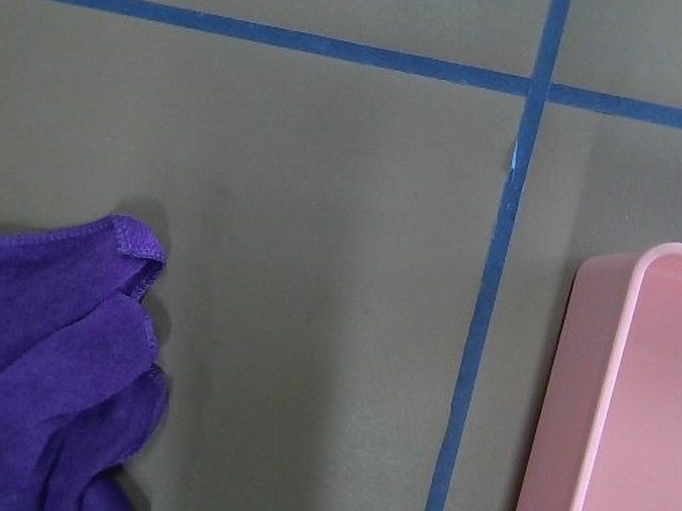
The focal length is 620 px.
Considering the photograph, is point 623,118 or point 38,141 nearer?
point 623,118

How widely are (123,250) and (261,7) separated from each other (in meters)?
0.153

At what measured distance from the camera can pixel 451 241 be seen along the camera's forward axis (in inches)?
13.53

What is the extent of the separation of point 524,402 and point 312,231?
15.0cm

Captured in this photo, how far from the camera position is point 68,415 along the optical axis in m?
0.338

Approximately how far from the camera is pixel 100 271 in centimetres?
34.2

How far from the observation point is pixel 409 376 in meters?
0.349

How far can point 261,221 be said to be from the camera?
13.89 inches

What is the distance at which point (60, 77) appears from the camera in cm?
35.9

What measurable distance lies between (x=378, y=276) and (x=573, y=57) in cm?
15.6

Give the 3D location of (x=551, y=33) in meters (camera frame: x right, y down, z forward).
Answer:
(0.112, -0.118, 0.334)

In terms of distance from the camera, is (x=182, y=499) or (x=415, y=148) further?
(x=182, y=499)

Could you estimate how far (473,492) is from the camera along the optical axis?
35.0 cm

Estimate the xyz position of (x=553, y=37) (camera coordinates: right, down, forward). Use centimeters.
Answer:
(11.3, -11.6, 33.4)

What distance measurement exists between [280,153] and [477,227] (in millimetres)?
117

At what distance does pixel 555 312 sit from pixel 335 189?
0.138m

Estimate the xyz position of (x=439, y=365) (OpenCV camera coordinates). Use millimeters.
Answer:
(55, 61, 348)

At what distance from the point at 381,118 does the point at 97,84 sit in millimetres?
163

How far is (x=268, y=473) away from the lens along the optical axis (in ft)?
1.180

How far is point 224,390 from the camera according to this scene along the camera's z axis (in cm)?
36.0
